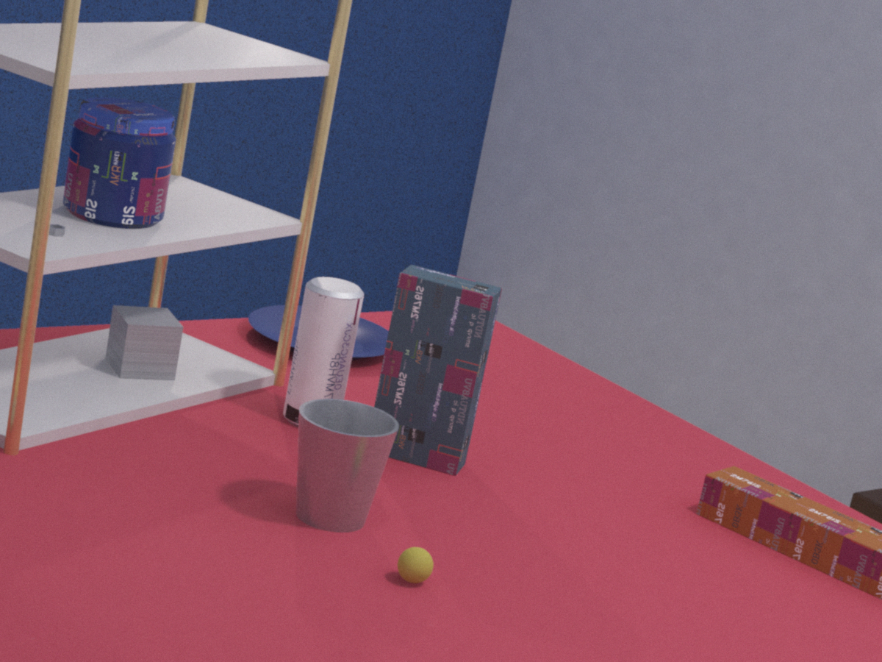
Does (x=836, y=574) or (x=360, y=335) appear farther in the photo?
(x=360, y=335)

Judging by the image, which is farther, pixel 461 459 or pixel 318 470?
pixel 461 459

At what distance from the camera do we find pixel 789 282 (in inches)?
177.63

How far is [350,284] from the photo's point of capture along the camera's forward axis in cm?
178.5

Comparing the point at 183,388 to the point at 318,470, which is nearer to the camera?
the point at 318,470

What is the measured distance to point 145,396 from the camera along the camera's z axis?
69.38 inches

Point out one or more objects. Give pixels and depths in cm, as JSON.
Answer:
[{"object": "cup", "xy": [340, 462], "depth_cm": 155.1}, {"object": "can", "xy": [323, 343], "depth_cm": 176.2}]

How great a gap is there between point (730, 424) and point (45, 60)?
328.8 centimetres

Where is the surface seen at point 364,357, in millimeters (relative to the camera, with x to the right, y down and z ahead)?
(-79, 28, 2025)

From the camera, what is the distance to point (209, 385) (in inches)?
71.75

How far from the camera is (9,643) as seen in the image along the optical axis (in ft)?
4.260

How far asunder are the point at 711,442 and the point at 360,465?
0.541 metres

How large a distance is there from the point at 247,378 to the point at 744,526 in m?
0.486

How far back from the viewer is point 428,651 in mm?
1406

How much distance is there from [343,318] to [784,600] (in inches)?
18.12

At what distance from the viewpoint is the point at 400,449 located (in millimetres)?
1757

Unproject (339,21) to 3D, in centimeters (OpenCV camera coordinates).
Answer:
(-9.2, -28.2, 178.8)

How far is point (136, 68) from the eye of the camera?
5.253 ft
